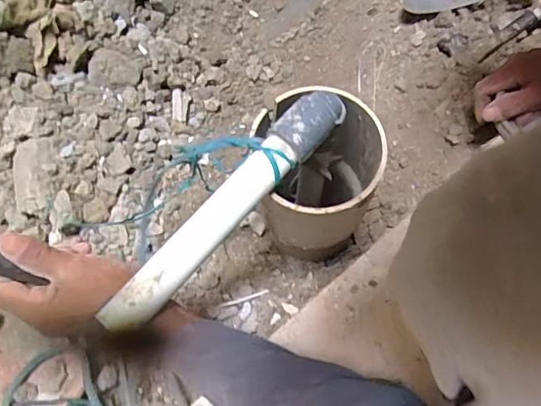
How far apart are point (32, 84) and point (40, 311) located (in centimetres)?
39.2

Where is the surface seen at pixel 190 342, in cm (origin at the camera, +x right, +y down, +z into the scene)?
(-6.0, 10.4, 35.6)

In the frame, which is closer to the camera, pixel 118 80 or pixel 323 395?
pixel 323 395

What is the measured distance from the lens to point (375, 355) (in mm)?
494

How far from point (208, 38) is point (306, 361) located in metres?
0.532

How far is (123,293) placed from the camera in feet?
1.156

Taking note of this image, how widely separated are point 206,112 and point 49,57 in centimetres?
22.2

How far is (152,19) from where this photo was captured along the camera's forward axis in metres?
0.680

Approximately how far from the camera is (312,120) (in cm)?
39.4

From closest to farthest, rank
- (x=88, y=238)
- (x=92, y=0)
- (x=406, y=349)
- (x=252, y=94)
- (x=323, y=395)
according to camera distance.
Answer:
(x=323, y=395) < (x=406, y=349) < (x=88, y=238) < (x=92, y=0) < (x=252, y=94)

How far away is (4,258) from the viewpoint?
0.363 metres

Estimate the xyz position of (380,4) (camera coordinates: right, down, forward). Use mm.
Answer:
(172, -309, 742)

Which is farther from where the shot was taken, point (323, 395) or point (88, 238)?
point (88, 238)

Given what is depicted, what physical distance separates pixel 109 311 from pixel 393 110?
48.4 cm

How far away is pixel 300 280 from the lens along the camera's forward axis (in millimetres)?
608

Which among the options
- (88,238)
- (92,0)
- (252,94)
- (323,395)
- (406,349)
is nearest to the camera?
(323,395)

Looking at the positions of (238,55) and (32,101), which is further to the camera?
(238,55)

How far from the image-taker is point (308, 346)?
497mm

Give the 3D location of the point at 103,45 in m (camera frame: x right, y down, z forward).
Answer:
(-0.231, -0.218, 0.659)

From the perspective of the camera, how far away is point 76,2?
635 millimetres

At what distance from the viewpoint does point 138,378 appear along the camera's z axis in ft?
1.707

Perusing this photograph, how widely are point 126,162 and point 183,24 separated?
24.6 cm
